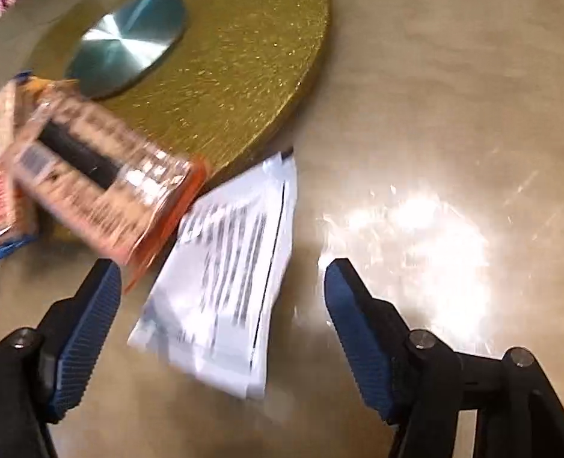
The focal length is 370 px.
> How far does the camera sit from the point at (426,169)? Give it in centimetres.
Roughly 17.1 centimetres.
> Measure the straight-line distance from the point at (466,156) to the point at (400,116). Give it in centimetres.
Roughly 4.2 centimetres.
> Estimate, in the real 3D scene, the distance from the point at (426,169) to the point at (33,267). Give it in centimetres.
Roughly 25.7 centimetres.
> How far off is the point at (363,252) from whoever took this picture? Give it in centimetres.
Roughly 16.8 centimetres.
